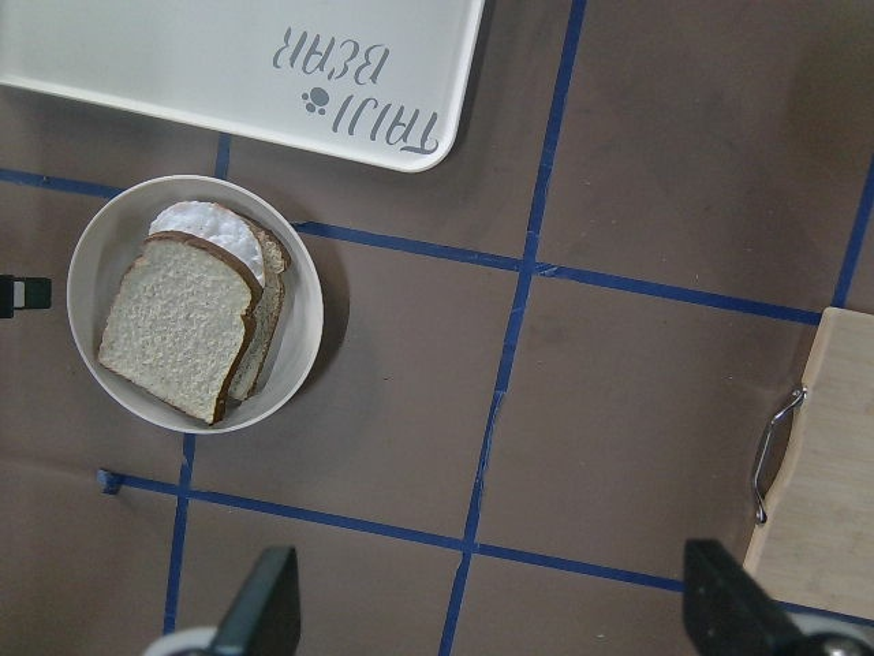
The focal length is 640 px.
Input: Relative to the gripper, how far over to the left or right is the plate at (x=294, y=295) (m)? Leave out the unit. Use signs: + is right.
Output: -0.128
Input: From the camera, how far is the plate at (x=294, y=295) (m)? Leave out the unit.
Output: 0.500
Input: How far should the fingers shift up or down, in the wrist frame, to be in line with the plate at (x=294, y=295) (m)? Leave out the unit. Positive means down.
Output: -0.045
